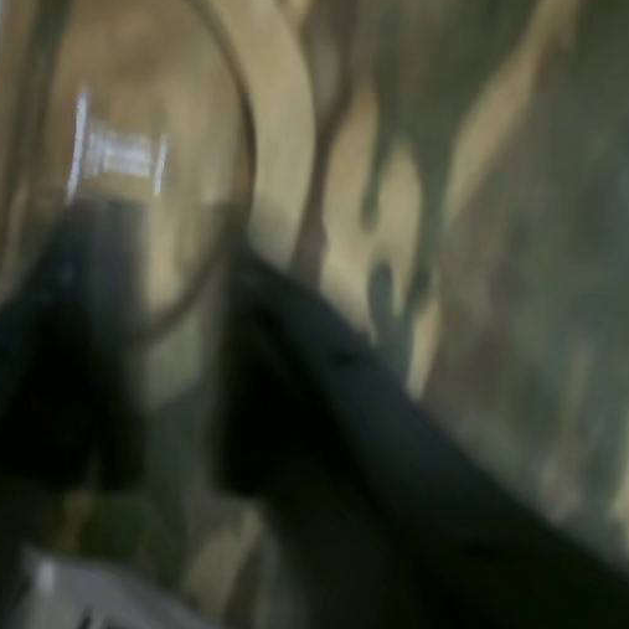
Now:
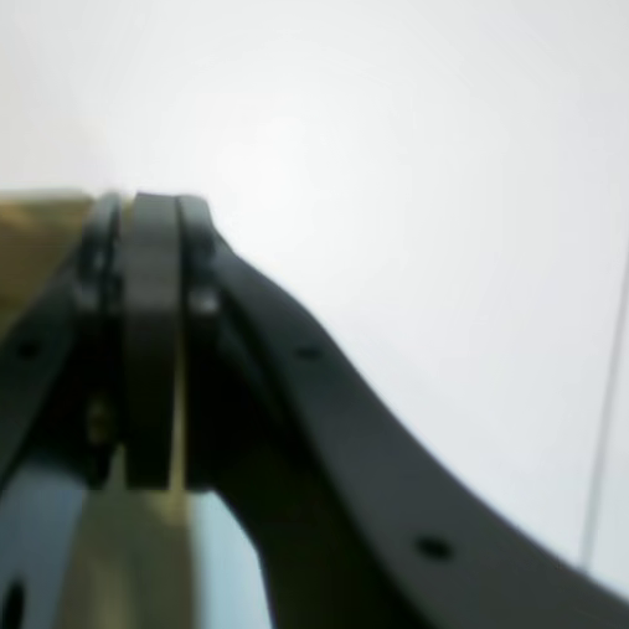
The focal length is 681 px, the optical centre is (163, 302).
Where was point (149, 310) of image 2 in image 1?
moved
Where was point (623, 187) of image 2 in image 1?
out of view
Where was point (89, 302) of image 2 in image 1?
on the gripper
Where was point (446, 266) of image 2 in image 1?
out of view
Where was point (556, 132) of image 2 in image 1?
out of view
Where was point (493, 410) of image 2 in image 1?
out of view
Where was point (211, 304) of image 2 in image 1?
on the gripper
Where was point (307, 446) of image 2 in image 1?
on the gripper
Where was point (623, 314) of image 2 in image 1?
out of view
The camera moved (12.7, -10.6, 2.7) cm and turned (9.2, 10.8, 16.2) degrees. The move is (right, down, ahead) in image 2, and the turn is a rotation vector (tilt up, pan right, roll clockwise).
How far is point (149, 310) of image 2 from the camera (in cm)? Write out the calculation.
Match in image 1: it moved, so can't triangulate
Depth by eye ≈ 8.8 cm
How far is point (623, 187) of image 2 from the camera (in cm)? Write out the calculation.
Match in image 1: out of view, so can't triangulate
Depth by eye ≈ 17.4 cm
